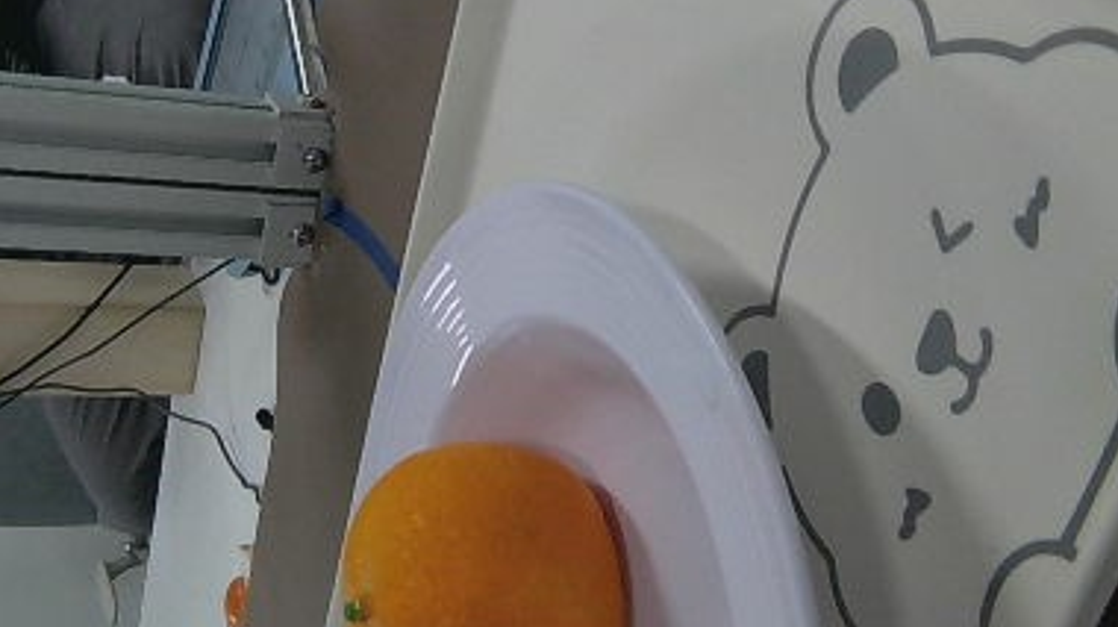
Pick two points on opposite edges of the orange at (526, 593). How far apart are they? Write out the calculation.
True size ~ 6.5 cm
Endpoints: (345, 614), (626, 583)
Size in the image = sqrt((626 - 345)**2 + (614 - 583)**2) = 283 px
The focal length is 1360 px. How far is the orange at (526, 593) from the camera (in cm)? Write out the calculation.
Distance from the camera = focal length * true size / size in the image = 1360 * 6.5 / 283 = 31.2 cm
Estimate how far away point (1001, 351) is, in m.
0.219
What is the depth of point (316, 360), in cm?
56.0
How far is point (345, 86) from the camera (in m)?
0.537
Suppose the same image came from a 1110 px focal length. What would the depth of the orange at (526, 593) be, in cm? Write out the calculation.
Distance from the camera = focal length * true size / size in the image = 1110 * 6.5 / 283 = 25.5 cm
